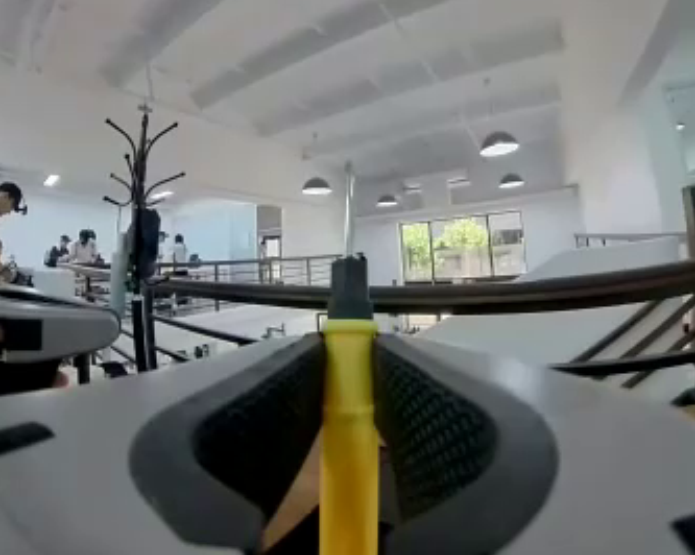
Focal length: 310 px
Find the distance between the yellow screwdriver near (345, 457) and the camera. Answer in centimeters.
Approx. 10.5 cm.
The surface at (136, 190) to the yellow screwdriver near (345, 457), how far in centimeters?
Approx. 144.1 cm.
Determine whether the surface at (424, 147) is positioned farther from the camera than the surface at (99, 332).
Yep.
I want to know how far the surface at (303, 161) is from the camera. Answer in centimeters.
Approx. 621.2 cm.
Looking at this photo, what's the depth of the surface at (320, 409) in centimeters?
Approx. 11.2 cm.
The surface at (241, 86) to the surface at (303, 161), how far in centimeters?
Approx. 231.8 cm.
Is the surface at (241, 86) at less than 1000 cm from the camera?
Yep.
